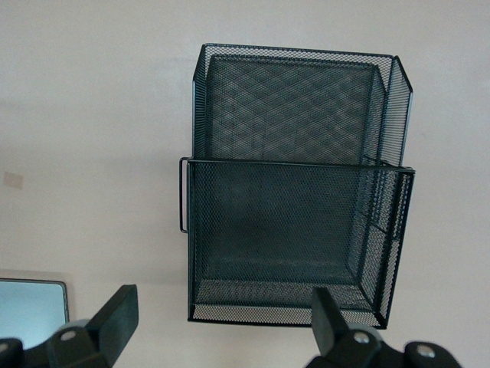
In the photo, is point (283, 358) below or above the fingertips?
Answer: below
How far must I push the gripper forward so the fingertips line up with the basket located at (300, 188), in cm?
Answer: 31.1 cm
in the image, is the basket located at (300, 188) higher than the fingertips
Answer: yes
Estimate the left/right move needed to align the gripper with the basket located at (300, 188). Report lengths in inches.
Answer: right 3.9 in
